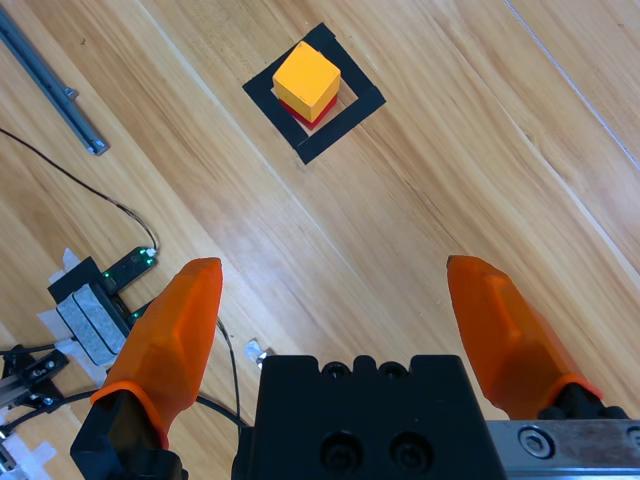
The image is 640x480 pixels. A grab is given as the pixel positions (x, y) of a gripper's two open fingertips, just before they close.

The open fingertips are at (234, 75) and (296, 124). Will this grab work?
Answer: No

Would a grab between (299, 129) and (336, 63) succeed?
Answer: Yes

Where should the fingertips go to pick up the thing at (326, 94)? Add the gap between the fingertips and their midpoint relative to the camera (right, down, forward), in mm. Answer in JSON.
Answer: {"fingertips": [[262, 79], [353, 94]], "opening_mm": 81, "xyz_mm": [-10, -141, 341]}

